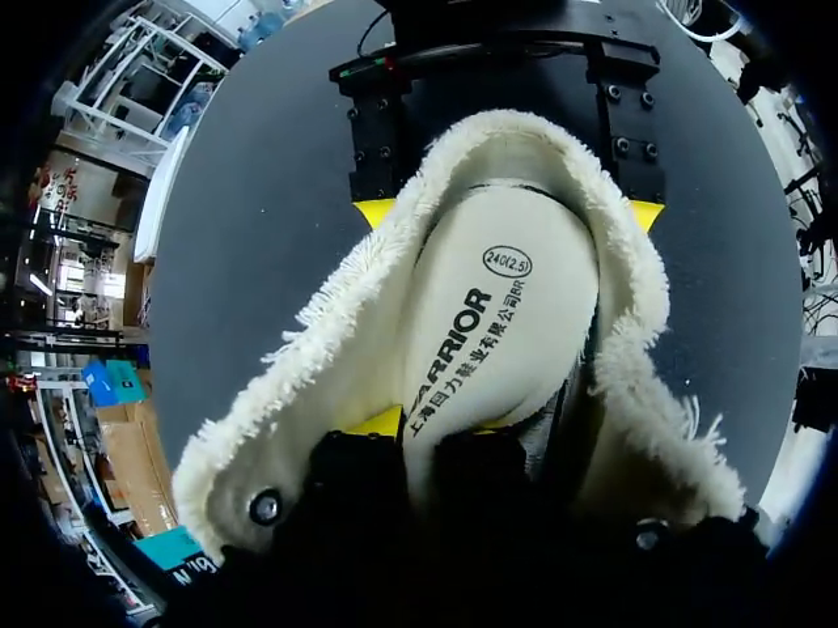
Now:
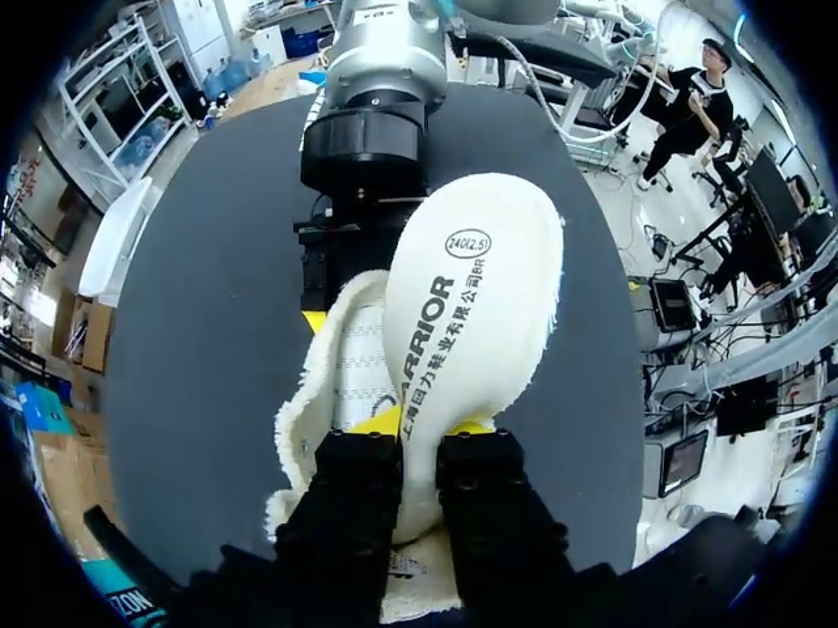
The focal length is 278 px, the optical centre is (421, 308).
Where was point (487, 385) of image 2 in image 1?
moved
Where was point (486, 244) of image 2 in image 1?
moved
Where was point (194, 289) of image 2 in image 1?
[221, 217]
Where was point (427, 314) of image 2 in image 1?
moved
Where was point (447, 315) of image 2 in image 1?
moved
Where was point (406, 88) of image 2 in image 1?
out of view
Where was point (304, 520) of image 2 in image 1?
on the gripper
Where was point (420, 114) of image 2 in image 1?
out of view
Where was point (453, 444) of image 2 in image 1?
on the gripper
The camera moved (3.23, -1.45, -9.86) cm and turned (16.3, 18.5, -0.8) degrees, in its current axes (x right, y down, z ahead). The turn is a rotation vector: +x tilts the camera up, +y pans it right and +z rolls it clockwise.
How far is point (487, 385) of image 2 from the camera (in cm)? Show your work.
In image 1: it moved, so can't triangulate
Depth ≈ 8.6 cm
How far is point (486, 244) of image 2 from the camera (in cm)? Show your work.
In image 1: it moved, so can't triangulate
Depth ≈ 8.9 cm
